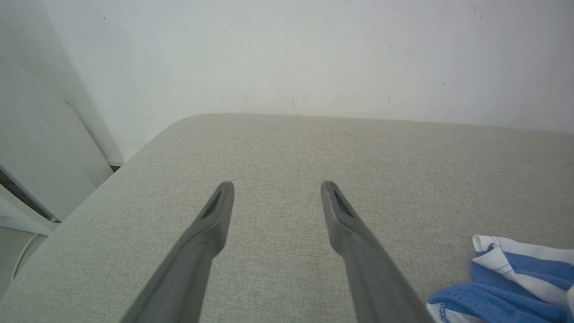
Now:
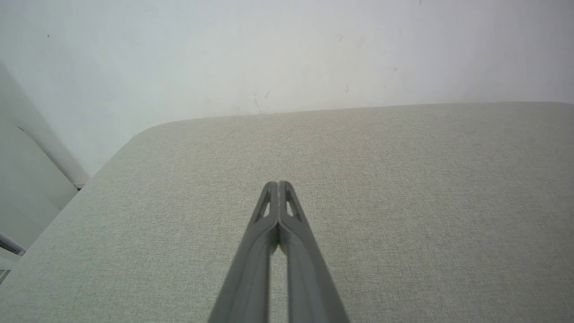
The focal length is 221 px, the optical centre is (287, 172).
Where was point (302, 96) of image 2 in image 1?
[341, 102]
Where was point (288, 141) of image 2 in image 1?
[328, 147]
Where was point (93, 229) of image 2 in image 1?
[130, 210]
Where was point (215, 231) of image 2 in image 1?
[251, 229]
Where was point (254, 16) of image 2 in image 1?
[304, 17]
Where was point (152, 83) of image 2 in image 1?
[195, 74]
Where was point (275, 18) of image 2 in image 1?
[326, 21]
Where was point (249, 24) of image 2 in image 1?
[298, 25]
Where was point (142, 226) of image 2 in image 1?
[178, 213]
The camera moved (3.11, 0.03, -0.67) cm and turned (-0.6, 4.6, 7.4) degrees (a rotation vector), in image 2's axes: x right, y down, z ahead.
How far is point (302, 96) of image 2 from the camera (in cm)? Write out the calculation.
Same point in image 1: (341, 102)
Lens distortion: small
Without the rotation = (341, 102) rotated by (0.6, -4.6, -7.4) degrees = (313, 95)
Parallax in x = 313 - 302 = 11 px
Pixels from centre = 313 - 287 = 26 px
Depth = (focal length · move right - pixels from centre · move ahead) / parallax = (221 · 3.11 - 26 · (-0.67)) / 11 = (687.31 - (-17.42)) / 11 = 704.73 / 11 = 64.1 cm
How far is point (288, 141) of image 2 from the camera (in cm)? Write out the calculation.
Same point in image 1: (328, 147)
Lens distortion: small
Without the rotation = (328, 147) rotated by (0.6, -4.6, -7.4) degrees = (306, 141)
Parallax in x = 306 - 288 = 18 px
Pixels from centre = 306 - 287 = 19 px
Depth = (focal length · move right - pixels from centre · move ahead) / parallax = (221 · 3.11 - 19 · (-0.67)) / 18 = (687.31 - (-12.73)) / 18 = 700.04 / 18 = 38.9 cm
